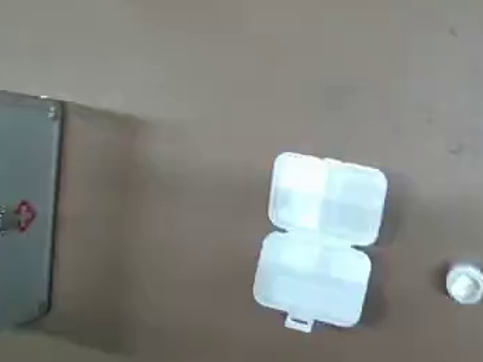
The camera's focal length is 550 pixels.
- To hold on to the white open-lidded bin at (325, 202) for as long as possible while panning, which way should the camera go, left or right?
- right
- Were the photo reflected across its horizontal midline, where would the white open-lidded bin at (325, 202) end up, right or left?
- right
